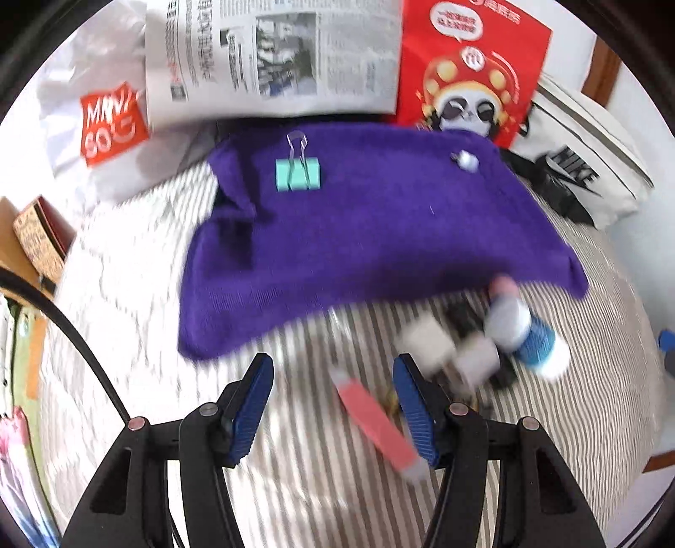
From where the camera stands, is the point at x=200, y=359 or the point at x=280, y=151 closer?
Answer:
point at x=200, y=359
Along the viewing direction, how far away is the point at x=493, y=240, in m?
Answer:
0.220
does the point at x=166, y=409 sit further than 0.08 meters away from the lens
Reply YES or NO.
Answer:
YES
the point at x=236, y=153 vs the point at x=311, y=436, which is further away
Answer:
point at x=236, y=153
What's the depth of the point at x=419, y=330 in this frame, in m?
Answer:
0.149
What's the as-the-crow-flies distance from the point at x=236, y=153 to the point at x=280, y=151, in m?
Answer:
0.053
